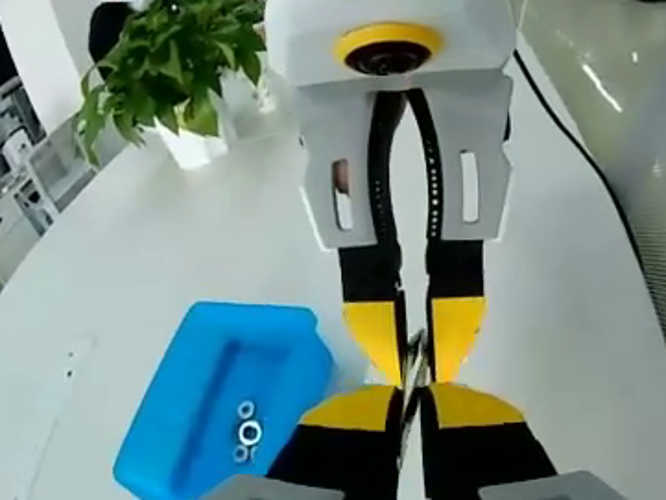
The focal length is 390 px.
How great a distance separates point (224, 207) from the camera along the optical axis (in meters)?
0.535

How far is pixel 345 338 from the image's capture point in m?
0.301

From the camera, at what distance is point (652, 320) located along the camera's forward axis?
0.199 m

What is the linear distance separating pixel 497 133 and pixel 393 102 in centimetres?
4.3

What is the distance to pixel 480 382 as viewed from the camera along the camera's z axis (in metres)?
0.231

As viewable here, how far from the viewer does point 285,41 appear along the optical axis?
0.089m

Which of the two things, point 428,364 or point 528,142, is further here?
point 528,142

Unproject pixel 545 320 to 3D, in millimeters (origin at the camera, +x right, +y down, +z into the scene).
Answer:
(146, 53, 242)

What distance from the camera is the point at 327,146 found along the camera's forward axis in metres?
0.144

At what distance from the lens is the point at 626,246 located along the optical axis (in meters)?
0.249

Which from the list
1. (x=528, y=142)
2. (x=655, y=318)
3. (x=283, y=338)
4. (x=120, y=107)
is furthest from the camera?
(x=120, y=107)

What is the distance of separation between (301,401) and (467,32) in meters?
0.229

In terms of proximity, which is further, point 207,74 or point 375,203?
point 207,74

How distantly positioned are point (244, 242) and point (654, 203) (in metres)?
0.428

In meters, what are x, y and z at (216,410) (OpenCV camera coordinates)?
(-0.098, 0.129, 0.288)

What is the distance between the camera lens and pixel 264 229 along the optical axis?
45.5 cm

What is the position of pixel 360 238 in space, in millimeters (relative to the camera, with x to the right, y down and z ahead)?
(10, -4, 147)

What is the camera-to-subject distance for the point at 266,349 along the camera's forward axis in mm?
317

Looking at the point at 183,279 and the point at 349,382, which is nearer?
the point at 349,382

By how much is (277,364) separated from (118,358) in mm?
215

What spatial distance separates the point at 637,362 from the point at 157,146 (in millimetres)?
1067

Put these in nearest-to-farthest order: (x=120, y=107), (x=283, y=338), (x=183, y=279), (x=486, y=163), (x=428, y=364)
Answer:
(x=486, y=163) → (x=428, y=364) → (x=283, y=338) → (x=183, y=279) → (x=120, y=107)

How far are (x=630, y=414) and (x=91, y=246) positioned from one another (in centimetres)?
78.9
